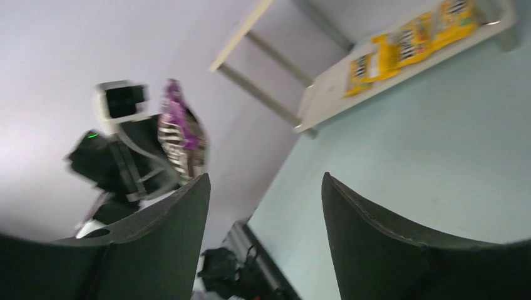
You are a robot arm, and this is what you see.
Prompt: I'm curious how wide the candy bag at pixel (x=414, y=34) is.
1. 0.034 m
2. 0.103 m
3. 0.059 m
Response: 3.

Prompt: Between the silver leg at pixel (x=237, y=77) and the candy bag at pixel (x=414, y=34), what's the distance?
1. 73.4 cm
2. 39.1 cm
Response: 2.

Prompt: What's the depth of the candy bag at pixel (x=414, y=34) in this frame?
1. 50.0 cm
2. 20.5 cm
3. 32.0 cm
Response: 1.

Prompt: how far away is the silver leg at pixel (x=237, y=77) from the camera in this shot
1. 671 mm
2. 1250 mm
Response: 1.

